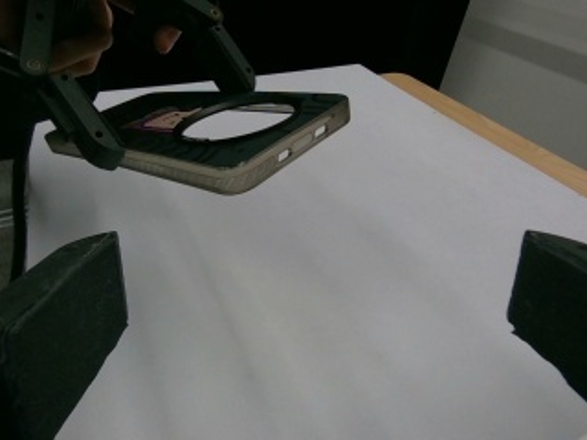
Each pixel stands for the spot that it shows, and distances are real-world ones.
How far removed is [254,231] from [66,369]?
0.875 ft

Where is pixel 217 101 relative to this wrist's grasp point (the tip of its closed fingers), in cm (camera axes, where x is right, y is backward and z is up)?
(-4.4, -9.1, 6.9)

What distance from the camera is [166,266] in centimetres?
29.5

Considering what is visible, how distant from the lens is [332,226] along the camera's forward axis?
0.346 metres

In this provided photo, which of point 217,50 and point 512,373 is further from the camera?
point 512,373

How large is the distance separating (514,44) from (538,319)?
1.662 meters

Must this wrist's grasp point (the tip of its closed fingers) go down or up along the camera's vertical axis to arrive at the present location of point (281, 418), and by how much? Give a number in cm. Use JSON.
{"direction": "down", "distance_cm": 10.0}

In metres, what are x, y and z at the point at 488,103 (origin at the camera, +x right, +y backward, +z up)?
(0.763, -1.578, 0.455)

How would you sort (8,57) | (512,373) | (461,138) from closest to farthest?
1. (8,57)
2. (512,373)
3. (461,138)

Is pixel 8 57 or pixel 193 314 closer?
pixel 8 57

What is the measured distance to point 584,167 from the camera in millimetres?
1358

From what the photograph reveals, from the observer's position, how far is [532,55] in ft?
4.558

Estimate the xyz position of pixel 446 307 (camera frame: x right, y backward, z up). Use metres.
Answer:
(0.108, -0.284, -0.062)

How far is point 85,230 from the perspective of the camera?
318mm

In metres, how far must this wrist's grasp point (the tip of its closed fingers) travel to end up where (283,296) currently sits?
0.176

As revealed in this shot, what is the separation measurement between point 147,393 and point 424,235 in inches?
9.66

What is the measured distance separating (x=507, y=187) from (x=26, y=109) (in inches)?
16.81

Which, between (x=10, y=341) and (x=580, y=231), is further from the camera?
(x=580, y=231)

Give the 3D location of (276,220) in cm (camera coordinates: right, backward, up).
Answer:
(-1.5, -34.7, -0.1)

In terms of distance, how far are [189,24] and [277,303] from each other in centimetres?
18.2

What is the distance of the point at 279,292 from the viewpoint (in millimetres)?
285

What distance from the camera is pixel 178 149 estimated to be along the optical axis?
15.4cm

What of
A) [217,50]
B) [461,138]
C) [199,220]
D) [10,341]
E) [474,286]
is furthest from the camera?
[461,138]

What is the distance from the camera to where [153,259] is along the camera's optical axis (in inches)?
11.80

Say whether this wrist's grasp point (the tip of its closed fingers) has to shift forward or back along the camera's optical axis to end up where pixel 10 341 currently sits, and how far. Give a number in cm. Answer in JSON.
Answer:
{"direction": "back", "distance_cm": 5.9}

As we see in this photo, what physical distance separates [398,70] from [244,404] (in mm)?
1456

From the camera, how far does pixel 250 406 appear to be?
219mm
